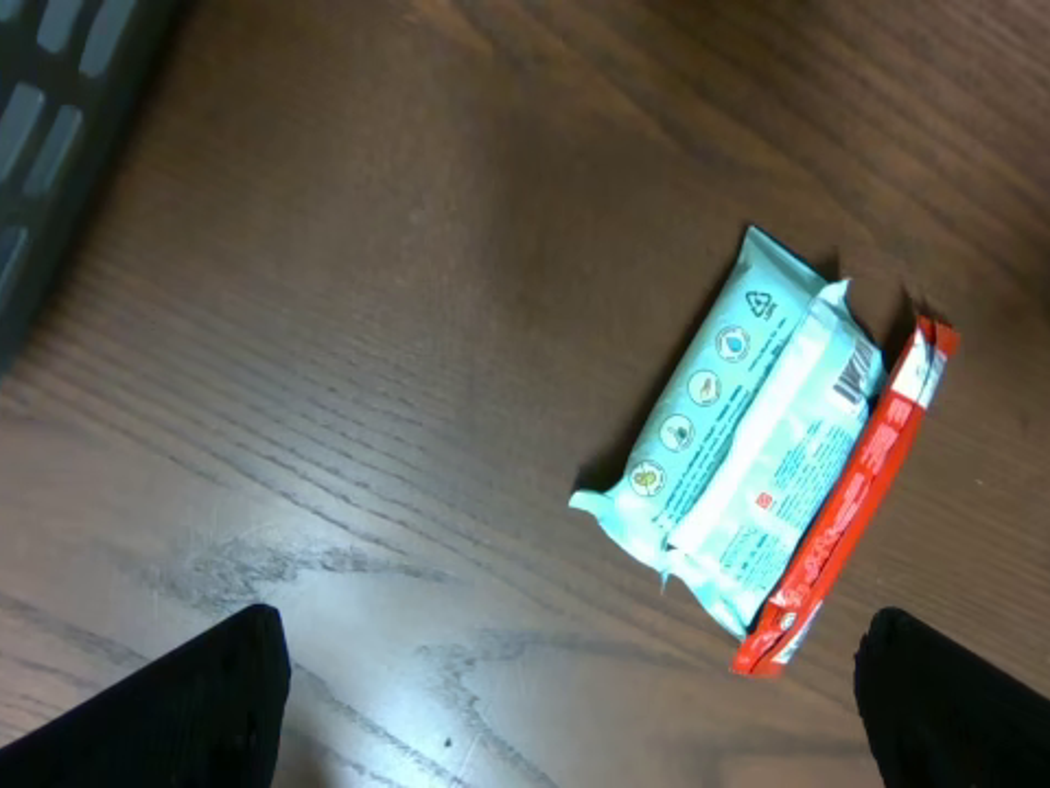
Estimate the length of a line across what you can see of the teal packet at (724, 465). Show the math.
Real size ≈ 12.6 cm
Opposite edges: (657, 568), (845, 283)
Size in pixels = sqrt((845 - 657)^2 + (568 - 283)^2) = 341 px
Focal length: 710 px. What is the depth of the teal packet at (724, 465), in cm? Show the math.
Distance from the camera = focal length * real size / size in pixels = 710 * 12.6 / 341 = 26.2 cm
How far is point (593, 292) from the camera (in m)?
0.266
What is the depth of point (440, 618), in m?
0.272
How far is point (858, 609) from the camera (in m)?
0.293
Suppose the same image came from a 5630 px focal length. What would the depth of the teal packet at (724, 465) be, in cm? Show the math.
Distance from the camera = focal length * real size / size in pixels = 5630 * 12.6 / 341 = 208.0 cm
